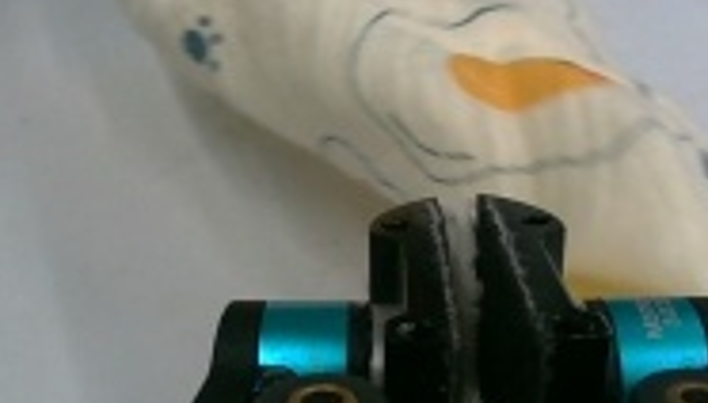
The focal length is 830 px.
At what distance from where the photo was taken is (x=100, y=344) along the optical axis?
9.31 inches

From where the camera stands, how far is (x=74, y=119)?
301mm

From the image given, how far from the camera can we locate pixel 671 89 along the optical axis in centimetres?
31.7

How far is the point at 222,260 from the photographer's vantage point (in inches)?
10.14

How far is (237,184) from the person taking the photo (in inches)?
11.00

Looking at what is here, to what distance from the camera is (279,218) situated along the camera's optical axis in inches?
10.59

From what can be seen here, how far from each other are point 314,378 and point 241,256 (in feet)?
0.629

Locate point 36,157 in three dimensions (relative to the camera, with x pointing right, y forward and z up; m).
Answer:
(-0.109, 0.288, 0.015)

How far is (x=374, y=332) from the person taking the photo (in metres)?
0.084

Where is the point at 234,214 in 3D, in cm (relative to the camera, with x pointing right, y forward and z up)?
(-3.9, 27.1, -0.5)

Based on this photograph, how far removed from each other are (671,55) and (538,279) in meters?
0.278

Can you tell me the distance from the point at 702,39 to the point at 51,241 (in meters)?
0.262

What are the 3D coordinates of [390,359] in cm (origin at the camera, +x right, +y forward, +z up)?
(0.3, 7.7, -1.5)

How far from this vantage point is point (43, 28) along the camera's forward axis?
0.337 metres

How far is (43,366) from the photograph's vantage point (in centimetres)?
23.1

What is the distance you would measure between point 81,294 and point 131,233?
26 millimetres

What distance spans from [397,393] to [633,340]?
0.076ft
